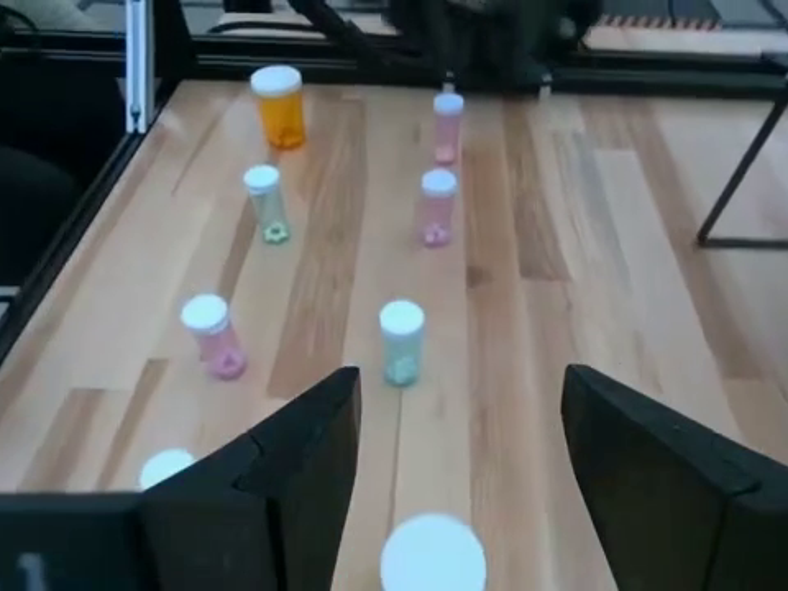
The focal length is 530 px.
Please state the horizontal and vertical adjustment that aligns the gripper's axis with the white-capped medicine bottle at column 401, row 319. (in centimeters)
It's 1.9 centimeters left and 6.8 centimeters down in the gripper's frame.
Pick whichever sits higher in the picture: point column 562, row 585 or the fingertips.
The fingertips are higher in the picture.
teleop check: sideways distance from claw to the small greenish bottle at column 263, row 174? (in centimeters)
12.6 centimeters left, roughly.
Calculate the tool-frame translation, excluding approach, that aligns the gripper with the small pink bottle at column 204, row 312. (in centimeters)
The in-plane displacement from the gripper axis to the small pink bottle at column 204, row 312 amounts to 13.6 centimeters left and 6.4 centimeters down.
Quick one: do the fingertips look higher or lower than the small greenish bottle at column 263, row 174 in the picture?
The fingertips are lower in the picture.
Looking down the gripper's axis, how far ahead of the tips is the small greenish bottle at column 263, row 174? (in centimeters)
Close to 31.2 centimeters.
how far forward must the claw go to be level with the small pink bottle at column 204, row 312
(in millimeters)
Close to 196 millimeters.
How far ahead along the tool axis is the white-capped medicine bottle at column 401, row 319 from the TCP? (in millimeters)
Still 195 millimeters.
